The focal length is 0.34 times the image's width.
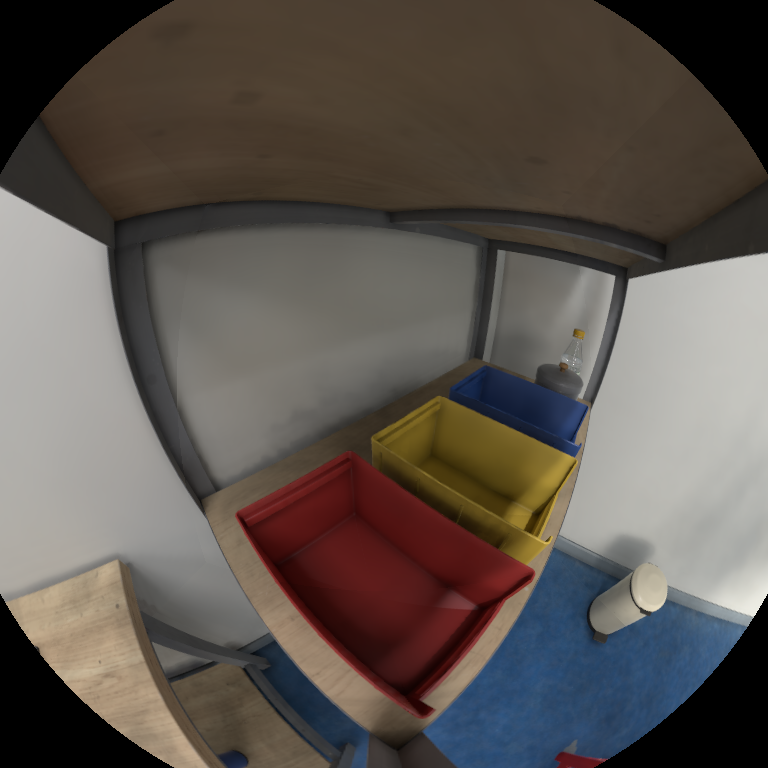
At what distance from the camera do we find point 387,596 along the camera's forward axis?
0.775ft

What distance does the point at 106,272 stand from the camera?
161 millimetres

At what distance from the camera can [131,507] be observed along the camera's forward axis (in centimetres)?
24.9

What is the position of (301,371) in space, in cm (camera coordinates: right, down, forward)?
(-14.0, -2.1, 43.4)

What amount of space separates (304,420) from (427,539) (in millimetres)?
318

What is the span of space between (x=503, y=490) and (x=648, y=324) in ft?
2.745

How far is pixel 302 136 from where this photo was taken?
0.105 m

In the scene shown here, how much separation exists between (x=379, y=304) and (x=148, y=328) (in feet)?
1.336

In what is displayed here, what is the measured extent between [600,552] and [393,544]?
144.1cm

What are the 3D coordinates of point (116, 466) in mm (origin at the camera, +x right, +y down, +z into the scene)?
(-386, 119, 226)

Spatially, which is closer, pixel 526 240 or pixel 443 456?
pixel 443 456

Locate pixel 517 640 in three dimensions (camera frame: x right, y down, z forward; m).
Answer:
(0.585, 1.123, 0.650)

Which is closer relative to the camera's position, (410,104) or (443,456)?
(410,104)

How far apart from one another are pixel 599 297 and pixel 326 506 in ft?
3.359

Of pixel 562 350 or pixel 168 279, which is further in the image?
pixel 562 350

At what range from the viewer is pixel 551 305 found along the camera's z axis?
2.709ft

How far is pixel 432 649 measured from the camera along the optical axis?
0.174 metres

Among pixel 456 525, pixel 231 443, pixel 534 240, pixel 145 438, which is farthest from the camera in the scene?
pixel 534 240

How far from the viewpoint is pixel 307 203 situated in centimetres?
30.3

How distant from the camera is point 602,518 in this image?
2.757 feet

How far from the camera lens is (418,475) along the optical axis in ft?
0.899

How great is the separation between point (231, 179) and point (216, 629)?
1054 mm

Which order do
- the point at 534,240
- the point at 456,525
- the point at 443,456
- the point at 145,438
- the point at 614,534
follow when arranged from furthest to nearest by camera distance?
the point at 614,534 → the point at 534,240 → the point at 443,456 → the point at 145,438 → the point at 456,525
